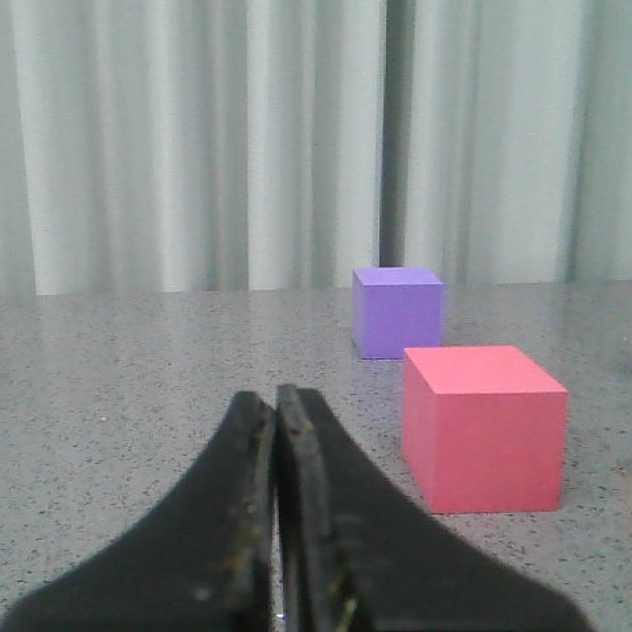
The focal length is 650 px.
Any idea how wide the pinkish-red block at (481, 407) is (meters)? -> 0.08 m
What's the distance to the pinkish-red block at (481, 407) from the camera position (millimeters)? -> 291 mm
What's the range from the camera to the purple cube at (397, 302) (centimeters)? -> 49 cm
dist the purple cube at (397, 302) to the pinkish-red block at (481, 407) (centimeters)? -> 20 cm
